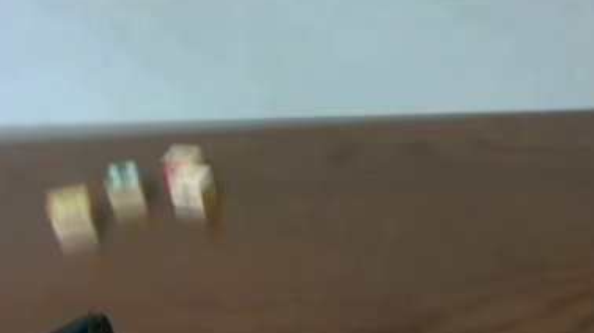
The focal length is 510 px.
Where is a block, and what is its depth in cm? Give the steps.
Pixel: (69, 204)
Opposite edges: (65, 189), (77, 249)
Apparent span = sqrt((77 - 65)^2 + (249 - 189)^2) = 61 px
Real span: about 5.3 cm
Depth = focal length * real span / apparent span = 510 * 5.3 / 61 = 44.3 cm
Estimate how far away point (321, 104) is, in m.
0.609
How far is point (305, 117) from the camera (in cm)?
61.6
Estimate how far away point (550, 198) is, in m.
0.480
